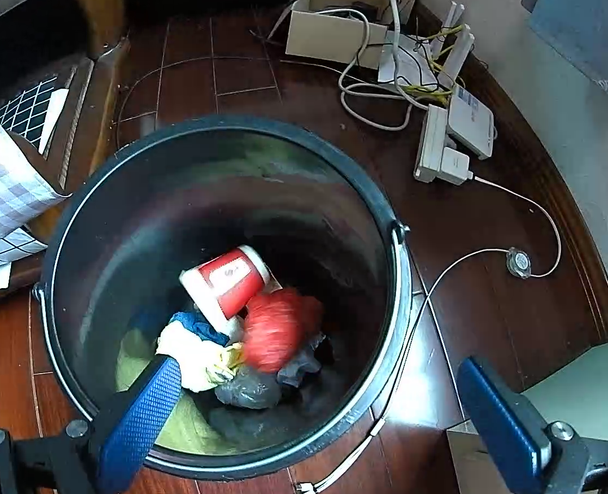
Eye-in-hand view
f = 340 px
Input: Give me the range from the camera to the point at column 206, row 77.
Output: 60.4cm
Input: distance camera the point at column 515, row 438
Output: 6.1cm
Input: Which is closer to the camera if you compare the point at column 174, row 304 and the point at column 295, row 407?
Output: The point at column 295, row 407
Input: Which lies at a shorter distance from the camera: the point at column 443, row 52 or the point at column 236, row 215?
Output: The point at column 236, row 215
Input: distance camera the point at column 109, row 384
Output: 20.5cm
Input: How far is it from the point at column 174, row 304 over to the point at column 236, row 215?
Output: 13.2cm
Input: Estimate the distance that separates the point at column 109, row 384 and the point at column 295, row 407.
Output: 18.1cm
